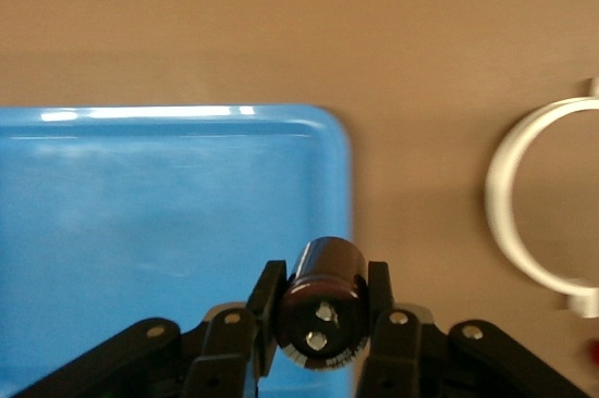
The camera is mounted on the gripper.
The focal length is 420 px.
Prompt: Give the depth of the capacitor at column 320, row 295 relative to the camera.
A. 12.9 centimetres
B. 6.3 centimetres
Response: A

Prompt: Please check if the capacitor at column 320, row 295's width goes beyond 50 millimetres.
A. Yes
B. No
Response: B

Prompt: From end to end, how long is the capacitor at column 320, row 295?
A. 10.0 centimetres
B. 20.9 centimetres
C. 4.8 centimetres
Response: C

